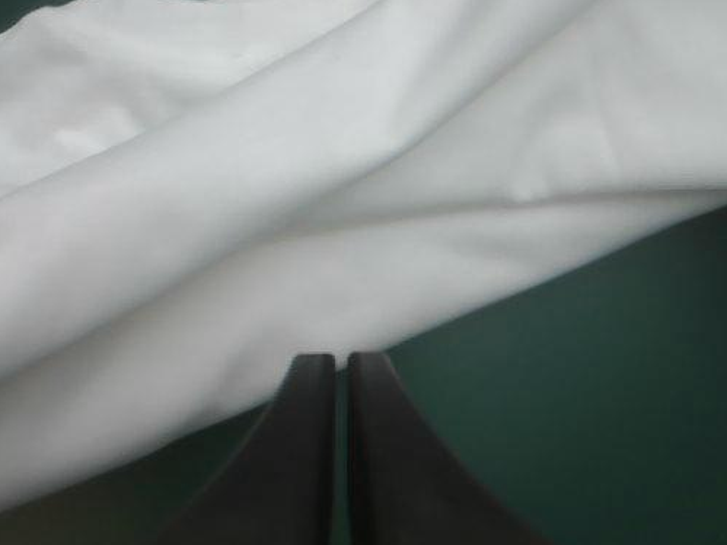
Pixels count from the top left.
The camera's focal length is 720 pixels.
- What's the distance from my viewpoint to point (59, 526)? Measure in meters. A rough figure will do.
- ~0.26 m
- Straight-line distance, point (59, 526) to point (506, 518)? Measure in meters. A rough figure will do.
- ~0.23 m
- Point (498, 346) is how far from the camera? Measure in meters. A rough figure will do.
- ~0.27 m
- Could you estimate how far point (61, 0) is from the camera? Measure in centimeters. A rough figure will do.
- ~25 cm
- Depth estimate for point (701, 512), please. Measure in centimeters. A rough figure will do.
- ~27 cm
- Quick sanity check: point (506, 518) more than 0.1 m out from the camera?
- No
